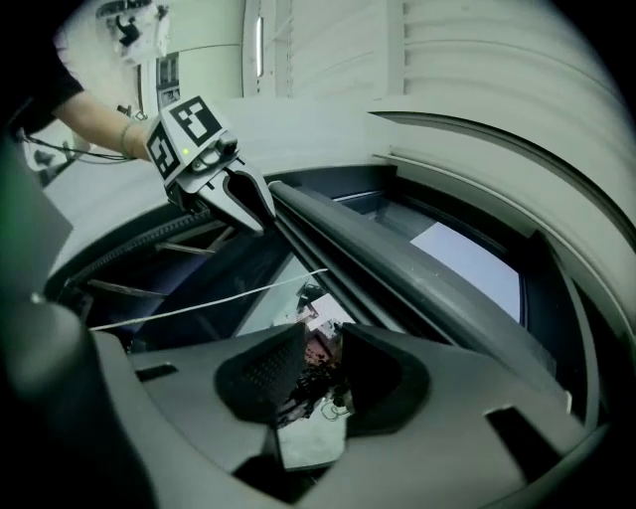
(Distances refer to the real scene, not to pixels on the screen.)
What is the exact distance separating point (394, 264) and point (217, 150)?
24.7 cm

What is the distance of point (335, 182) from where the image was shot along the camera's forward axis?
58.9 cm

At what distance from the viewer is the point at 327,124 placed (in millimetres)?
449

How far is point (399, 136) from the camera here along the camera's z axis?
2.135 feet

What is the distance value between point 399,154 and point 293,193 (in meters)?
0.740

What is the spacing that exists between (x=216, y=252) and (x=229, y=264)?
0.061 m

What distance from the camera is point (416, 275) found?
14.8 cm

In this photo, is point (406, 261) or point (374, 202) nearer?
point (406, 261)

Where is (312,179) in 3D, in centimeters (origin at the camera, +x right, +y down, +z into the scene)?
(-2.1, -26.5, 52.9)

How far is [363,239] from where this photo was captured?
201 mm

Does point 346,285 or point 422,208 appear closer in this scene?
point 346,285

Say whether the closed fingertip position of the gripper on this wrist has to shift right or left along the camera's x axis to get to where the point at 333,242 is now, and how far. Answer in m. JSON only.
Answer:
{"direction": "right", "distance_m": 0.029}

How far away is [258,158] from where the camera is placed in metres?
0.405

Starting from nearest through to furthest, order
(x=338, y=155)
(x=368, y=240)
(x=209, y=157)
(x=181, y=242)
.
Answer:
(x=209, y=157) < (x=368, y=240) < (x=181, y=242) < (x=338, y=155)

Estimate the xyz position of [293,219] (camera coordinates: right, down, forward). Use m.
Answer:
(-0.049, -0.063, 0.298)

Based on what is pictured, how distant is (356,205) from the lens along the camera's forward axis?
0.716m

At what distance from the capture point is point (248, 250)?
468 millimetres

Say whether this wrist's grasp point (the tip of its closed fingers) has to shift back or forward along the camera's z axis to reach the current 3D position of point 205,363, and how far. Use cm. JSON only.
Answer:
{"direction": "back", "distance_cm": 6.6}

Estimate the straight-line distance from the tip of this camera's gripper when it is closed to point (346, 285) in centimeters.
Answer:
8.2

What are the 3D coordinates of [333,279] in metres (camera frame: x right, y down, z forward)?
(0.020, 0.038, 0.193)

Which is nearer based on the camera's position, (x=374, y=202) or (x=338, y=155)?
(x=338, y=155)

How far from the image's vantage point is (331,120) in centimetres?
44.6

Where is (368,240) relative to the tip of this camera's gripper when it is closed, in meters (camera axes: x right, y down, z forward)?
(0.075, -0.067, 0.092)

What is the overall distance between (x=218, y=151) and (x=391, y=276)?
0.248m

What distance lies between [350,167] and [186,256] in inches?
27.13

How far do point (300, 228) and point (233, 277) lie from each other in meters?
0.353

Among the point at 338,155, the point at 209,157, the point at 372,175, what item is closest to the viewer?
the point at 209,157
